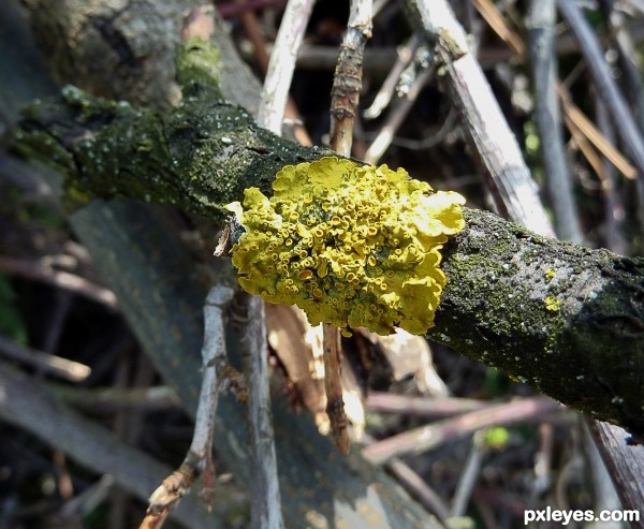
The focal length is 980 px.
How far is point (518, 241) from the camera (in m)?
0.188
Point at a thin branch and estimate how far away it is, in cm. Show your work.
Location: (457, 427)
Opposite edges: (365, 455), (558, 403)
Span in pixels = sqrt((558 - 365)^2 + (455 - 403)^2) = 200 px
Actual span: about 6.4 cm
Depth = focal length * actual span / span in pixels = 980 * 6.4 / 200 = 31.4 cm
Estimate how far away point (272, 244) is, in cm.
19.3
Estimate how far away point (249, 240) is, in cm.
19.3
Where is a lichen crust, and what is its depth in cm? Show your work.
Location: (349, 245)
Opposite edges: (244, 234), (439, 255)
Span in pixels = sqrt((439 - 244)^2 + (255 - 234)^2) = 196 px
Actual span: about 3.8 cm
Depth = focal length * actual span / span in pixels = 980 * 3.8 / 196 = 19.0 cm
